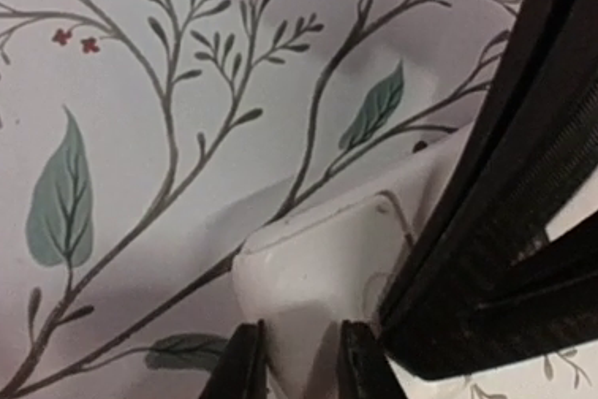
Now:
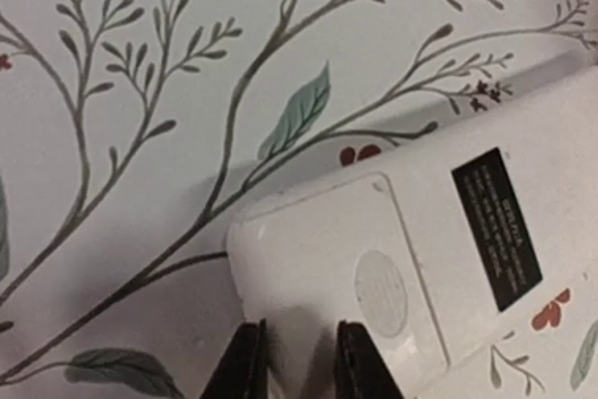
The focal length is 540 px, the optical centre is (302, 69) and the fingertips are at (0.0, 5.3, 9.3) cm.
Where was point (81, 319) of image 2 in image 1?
[164, 303]
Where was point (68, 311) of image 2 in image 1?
[152, 295]
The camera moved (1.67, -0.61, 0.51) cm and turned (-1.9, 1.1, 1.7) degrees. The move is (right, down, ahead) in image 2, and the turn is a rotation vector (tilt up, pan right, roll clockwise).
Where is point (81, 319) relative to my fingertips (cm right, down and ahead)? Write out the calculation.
In image 1: (164, 303)
Lens distortion: too large to triangulate
Depth ≈ 9.7 cm
Right of the camera ≈ -4.5 cm
Down from the camera ≈ 5.1 cm
Offset = (right, down, depth) - fingertips = (-4.5, 5.1, 9.7) - (0.0, 5.3, 9.3) = (-4.5, -0.2, 0.4) cm
Would closing now pinch that exact spot? maybe
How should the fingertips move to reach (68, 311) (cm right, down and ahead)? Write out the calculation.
In image 1: (152, 295)
Lens distortion: too large to triangulate
Depth ≈ 9.6 cm
Right of the camera ≈ -4.8 cm
Down from the camera ≈ 5.0 cm
Offset = (right, down, depth) - fingertips = (-4.8, 5.0, 9.6) - (0.0, 5.3, 9.3) = (-4.8, -0.3, 0.3) cm
Would closing now pinch that exact spot? maybe
